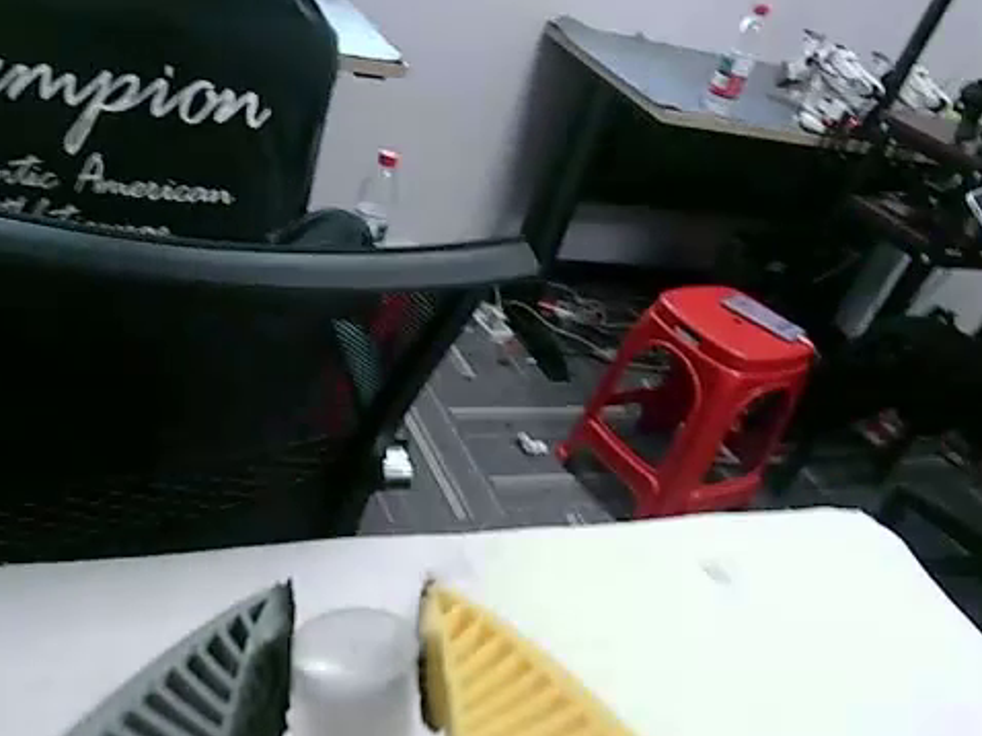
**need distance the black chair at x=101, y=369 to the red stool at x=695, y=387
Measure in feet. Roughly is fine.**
Somewhere around 5 ft.

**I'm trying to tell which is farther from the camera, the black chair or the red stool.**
It's the red stool.

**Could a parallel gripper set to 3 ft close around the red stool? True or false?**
True.

